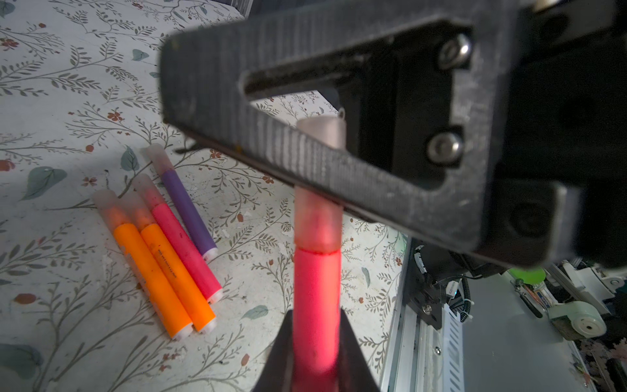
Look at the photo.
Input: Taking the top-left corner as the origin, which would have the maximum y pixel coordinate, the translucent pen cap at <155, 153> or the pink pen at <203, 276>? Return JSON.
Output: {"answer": "the pink pen"}
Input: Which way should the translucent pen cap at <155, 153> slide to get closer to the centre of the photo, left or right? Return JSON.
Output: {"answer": "right"}
